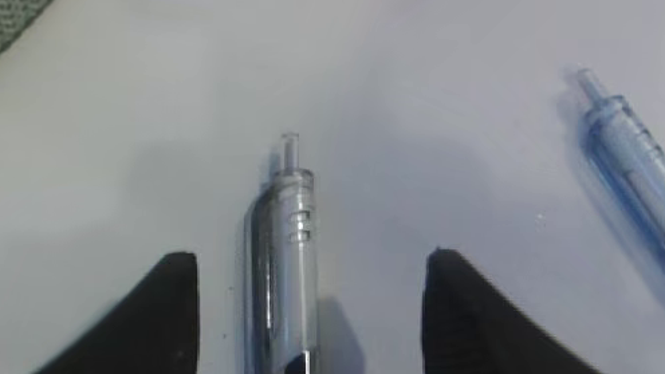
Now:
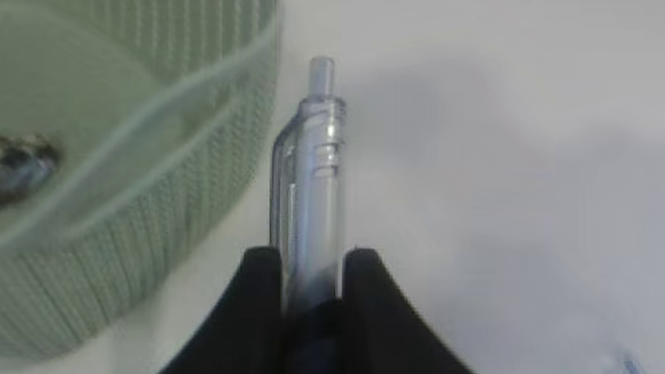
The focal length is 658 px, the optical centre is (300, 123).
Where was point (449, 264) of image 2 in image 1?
[362, 5]
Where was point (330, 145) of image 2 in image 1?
moved
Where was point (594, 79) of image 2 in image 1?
out of view
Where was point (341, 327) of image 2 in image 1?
on the gripper
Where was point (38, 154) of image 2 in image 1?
out of view
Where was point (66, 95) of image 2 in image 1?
out of view
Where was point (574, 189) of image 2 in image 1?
out of view
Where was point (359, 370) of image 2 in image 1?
on the gripper
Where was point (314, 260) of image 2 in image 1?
moved
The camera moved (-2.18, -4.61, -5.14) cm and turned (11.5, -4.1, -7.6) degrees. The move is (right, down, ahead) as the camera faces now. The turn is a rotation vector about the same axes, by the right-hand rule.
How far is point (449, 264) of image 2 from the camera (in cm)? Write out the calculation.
In image 1: (362, 5)
Lens distortion: small
Without the rotation = (362, 5) rotated by (-11.5, 4.1, 7.6) degrees = (415, 150)
Disparity in y = 150 - 264 = -114 px
Pixels from centre = 150 - 123 = 27 px
Depth = (focal length × move down - pixels from centre × move ahead) / disparity = (658 × (-4.61) - 27 × (-5.14)) / (-114) = (-3033.38 - (-138.78)) / (-114) = -2894.6 / (-114) = 25.4 cm
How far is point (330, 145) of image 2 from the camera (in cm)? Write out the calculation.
In image 1: it moved, so can't triangulate
Depth ≈ 12.5 cm
